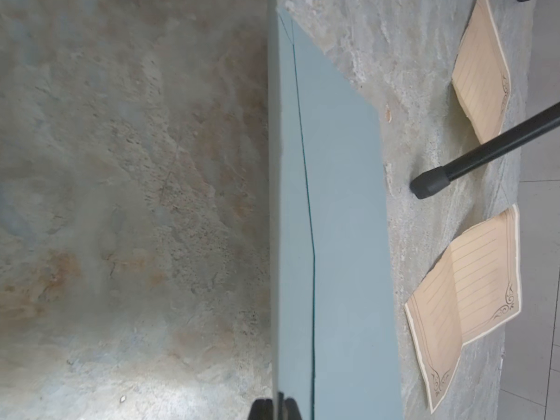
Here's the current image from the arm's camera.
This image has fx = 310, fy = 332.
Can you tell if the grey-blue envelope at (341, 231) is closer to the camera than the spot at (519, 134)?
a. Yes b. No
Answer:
a
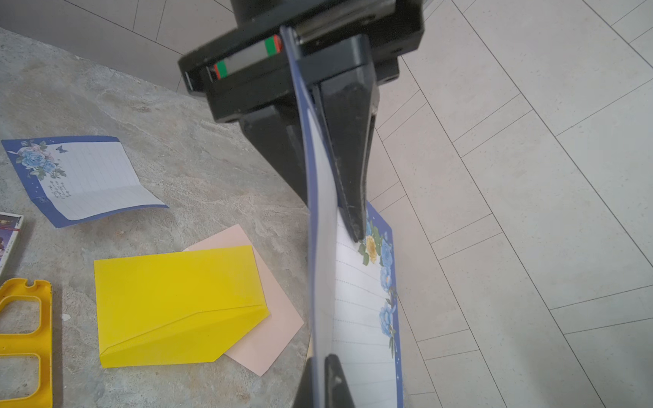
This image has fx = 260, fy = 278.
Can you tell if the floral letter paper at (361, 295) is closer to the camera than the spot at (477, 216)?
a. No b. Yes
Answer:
b
